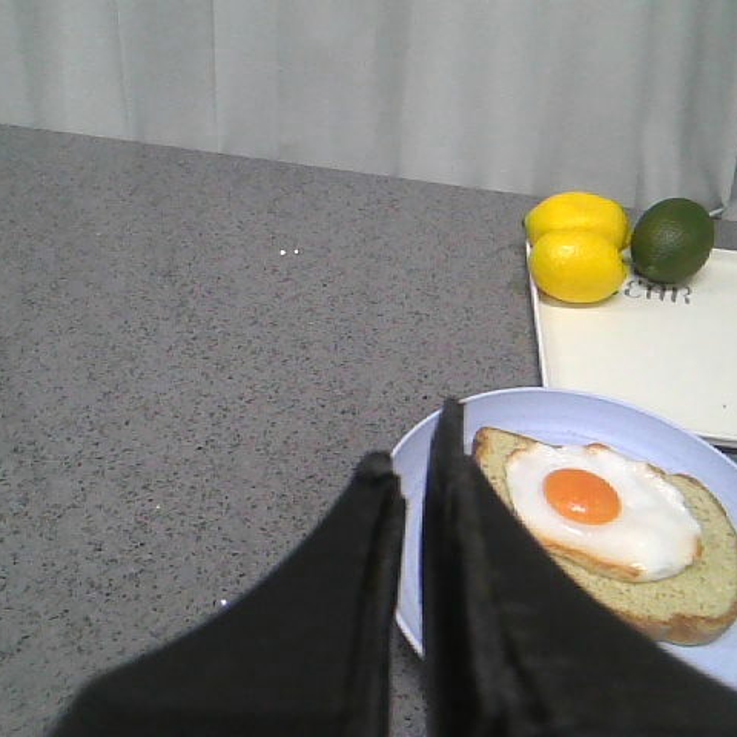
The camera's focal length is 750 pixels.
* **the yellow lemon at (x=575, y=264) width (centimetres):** 7.4
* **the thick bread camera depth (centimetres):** 36.0
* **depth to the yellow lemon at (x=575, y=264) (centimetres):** 57.9
